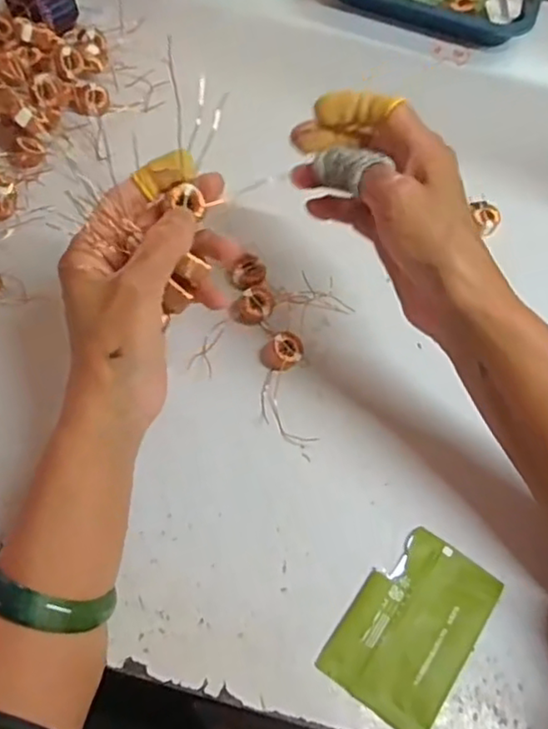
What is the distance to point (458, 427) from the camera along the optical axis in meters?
0.422

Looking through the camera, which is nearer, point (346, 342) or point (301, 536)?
point (301, 536)

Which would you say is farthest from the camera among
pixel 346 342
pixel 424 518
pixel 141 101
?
pixel 141 101

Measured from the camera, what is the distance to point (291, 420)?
0.420 meters

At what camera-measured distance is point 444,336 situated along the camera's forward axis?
0.340 meters

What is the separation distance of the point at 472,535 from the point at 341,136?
0.252 metres

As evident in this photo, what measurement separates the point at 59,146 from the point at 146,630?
0.372 m

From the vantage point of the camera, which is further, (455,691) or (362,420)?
(362,420)

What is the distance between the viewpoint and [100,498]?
0.328 meters

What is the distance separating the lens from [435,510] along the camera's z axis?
1.312 ft

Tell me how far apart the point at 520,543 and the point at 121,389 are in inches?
10.15

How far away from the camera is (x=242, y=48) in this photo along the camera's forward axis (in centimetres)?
61.0

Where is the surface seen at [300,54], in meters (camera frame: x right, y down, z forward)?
(0.025, -0.292, 0.618)

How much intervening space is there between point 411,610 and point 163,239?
0.812 feet

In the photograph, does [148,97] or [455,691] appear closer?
[455,691]

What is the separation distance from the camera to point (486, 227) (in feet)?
1.692

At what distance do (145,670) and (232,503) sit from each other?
0.104 meters

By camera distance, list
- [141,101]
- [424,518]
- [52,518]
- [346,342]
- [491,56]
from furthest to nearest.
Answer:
[491,56], [141,101], [346,342], [424,518], [52,518]

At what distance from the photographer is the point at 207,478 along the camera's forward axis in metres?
0.397

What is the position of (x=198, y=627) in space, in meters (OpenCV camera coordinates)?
(-0.042, 0.146, 0.353)

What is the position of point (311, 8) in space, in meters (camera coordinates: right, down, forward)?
(0.038, -0.358, 0.662)

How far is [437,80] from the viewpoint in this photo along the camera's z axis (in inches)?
24.50

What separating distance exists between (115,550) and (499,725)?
0.227m
